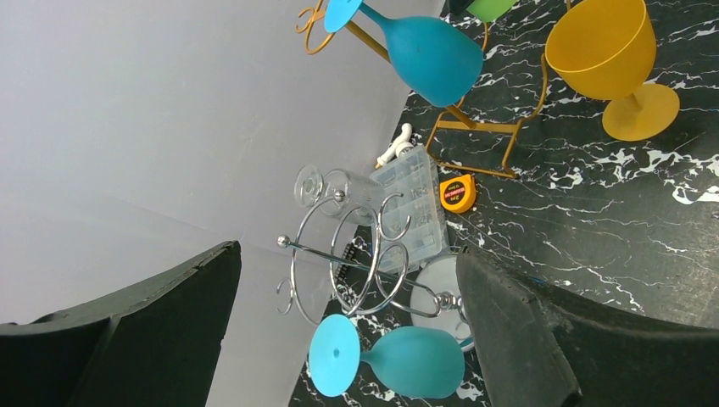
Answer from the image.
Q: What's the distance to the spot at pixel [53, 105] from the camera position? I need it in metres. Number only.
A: 0.471
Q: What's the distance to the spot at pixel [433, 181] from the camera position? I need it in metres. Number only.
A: 0.624
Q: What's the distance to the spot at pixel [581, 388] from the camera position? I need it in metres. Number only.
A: 0.069
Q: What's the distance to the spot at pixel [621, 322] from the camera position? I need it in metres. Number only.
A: 0.070
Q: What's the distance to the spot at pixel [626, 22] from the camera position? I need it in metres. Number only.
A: 0.349
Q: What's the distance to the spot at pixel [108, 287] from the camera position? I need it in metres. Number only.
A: 0.545
